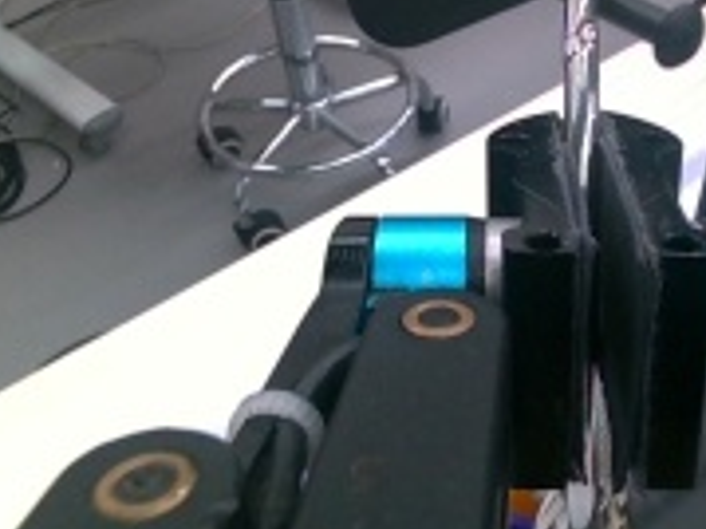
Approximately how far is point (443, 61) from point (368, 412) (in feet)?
4.93

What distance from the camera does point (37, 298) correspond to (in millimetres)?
1249

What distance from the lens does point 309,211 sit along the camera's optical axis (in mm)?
1284

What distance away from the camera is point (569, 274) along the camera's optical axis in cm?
8.1

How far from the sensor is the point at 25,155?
1.46 meters

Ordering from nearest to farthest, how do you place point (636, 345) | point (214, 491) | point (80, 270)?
point (214, 491) → point (636, 345) → point (80, 270)

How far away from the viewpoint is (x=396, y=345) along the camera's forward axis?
0.07 m

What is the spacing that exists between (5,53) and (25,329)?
581 millimetres

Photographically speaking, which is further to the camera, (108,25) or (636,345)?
(108,25)

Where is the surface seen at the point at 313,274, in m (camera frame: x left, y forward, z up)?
(0.015, 0.354, -0.003)

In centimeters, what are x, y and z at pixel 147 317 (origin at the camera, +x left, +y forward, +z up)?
(7.8, 35.7, -2.0)

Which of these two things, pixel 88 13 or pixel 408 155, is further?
pixel 88 13

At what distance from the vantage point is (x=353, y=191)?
129.6cm

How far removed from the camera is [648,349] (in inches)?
3.15

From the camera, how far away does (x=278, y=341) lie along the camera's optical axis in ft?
1.07

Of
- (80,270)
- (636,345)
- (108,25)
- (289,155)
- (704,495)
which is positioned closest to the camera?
(636,345)

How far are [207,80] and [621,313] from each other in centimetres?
153.4

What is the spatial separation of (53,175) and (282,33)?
19.14 inches

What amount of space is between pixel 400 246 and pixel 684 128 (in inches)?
13.08

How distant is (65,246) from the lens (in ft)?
4.30

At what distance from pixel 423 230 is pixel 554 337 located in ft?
0.06

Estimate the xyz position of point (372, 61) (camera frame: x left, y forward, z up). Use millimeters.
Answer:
(-36, 1497, 358)

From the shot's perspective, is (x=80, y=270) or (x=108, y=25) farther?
(x=108, y=25)
